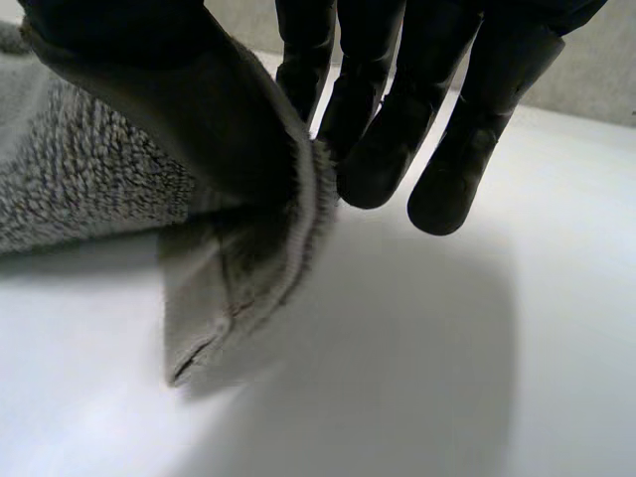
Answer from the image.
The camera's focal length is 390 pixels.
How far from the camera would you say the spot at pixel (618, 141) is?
The depth is 40.2 centimetres.
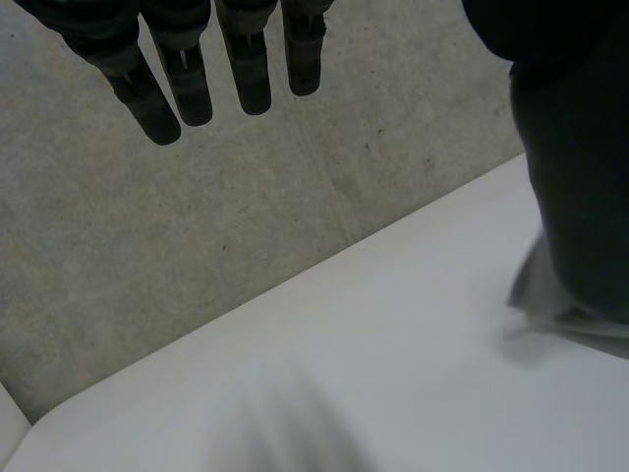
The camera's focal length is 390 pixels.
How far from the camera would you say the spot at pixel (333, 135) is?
The depth is 68.7 centimetres.
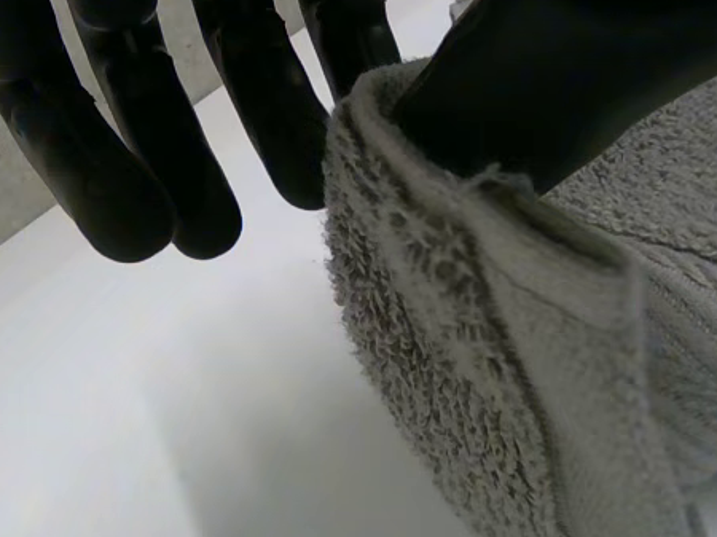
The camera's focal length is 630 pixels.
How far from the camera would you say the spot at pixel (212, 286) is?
The depth is 34.6 centimetres.
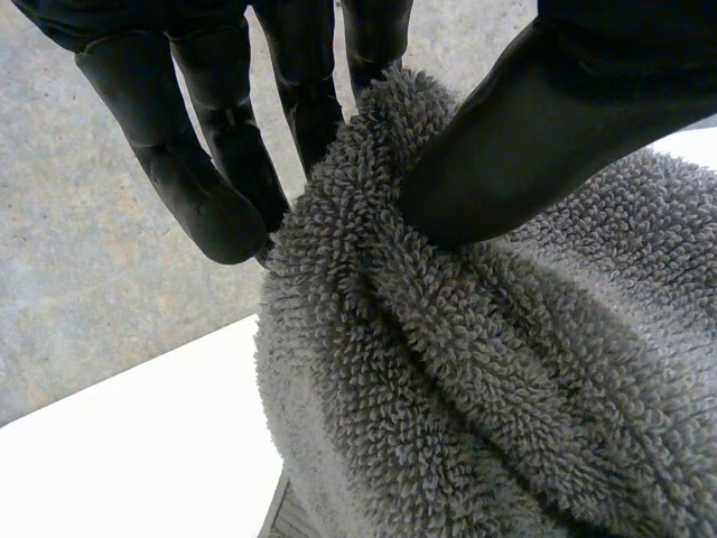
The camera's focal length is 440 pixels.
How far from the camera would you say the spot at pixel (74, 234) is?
The depth is 54.6 centimetres.
